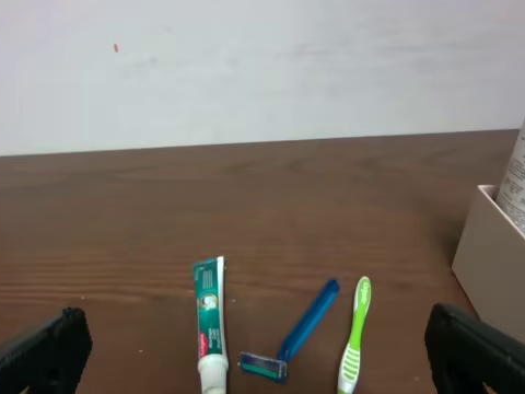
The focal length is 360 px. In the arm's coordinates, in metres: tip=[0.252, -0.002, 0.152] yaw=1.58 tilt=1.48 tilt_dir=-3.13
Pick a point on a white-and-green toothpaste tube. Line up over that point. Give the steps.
White-and-green toothpaste tube: pixel (208, 317)
Going straight down, the gripper lands: below the picture
Error right in the picture ≈ -0.037 m
Error up in the picture ≈ 0.127 m
Picture right, in the arm's axes = (cos(yaw), sin(yaw)) = (cos(1.58), sin(1.58)) = (-0.009, 1.000)
Picture up, in the arm's axes = (-sin(yaw), cos(yaw)) = (-1.000, -0.009)
Move = error right × picture right + error up × picture up = -0.037 × (-0.009, 1.000) + 0.127 × (-1.000, -0.009) = (-0.127, -0.038) m
Target = tip + move = (0.252, -0.002) + (-0.127, -0.038) = (0.125, -0.040) m
Distance to move = √((-0.127)² + (-0.038)²) = 0.133 m
Already lined up (within 0.02 m)? 0.133 ≥ 0.02, so no
